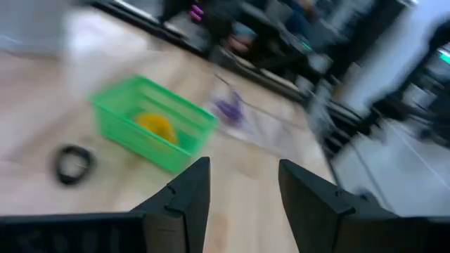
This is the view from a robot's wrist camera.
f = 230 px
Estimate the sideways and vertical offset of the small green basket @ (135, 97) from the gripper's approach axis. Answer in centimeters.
It's 16.9 centimeters left and 2.6 centimeters down in the gripper's frame.
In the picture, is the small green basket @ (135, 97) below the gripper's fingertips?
No.
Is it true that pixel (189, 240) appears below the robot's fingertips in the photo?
Yes.
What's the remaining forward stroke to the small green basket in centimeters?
28.9 centimeters ahead.
